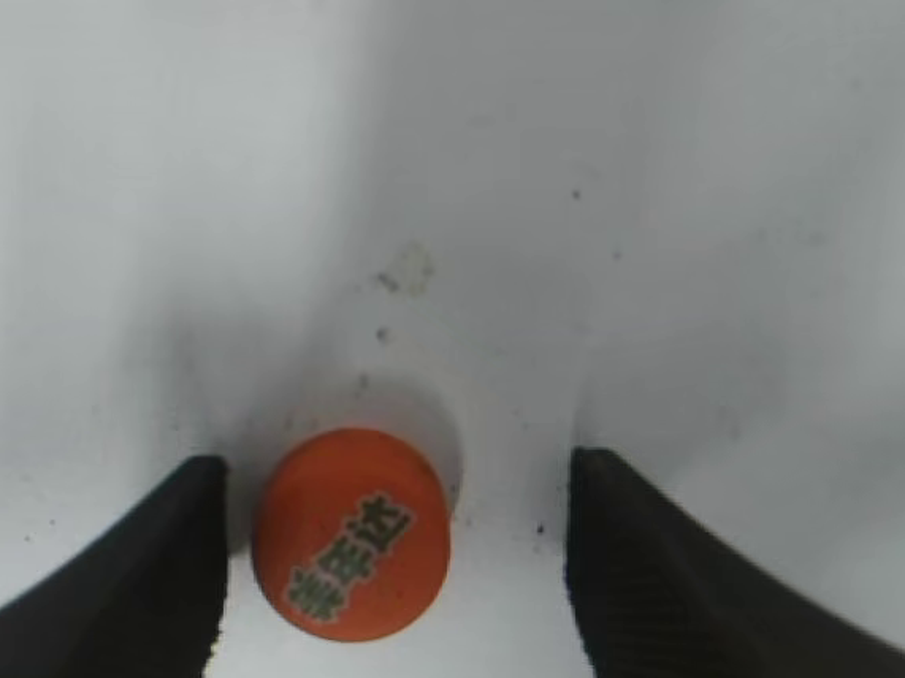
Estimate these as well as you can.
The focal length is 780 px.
<question>Where is the orange cap located at (352, 533) left-right relative to the gripper fingers, and how far? Reply in plain English.</question>
<answer>The arm's lateral step to align the jaws with the orange cap located at (352, 533) is 0.7 centimeters to the left.</answer>
